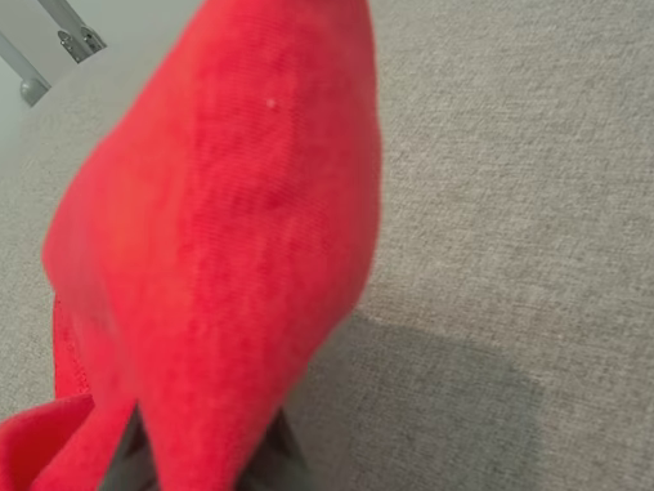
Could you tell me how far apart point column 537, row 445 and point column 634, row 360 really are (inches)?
1.0
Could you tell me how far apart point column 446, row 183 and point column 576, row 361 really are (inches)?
2.5
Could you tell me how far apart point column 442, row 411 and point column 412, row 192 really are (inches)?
2.7
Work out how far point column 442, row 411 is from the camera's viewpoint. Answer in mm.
158
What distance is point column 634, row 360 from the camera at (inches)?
5.7
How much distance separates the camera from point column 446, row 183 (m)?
0.194
